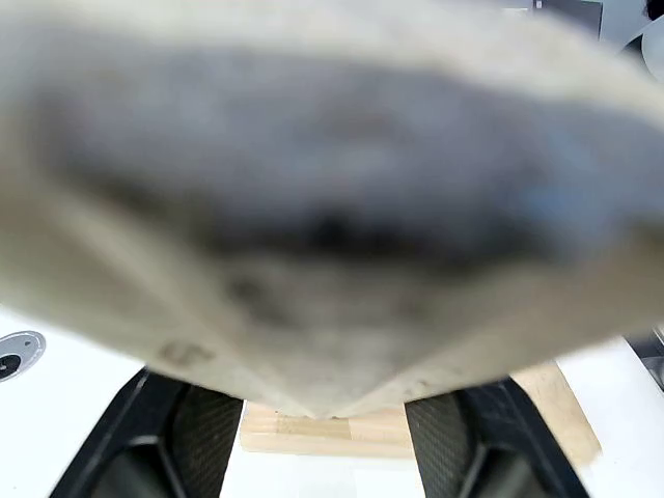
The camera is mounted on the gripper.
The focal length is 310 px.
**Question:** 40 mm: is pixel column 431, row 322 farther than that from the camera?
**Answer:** yes

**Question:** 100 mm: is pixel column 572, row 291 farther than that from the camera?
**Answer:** no

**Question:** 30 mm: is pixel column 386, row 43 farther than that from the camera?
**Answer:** yes

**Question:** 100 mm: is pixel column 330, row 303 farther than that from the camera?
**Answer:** no

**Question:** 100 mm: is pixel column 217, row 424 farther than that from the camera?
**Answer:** no

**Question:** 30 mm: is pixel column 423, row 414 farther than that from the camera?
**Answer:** yes

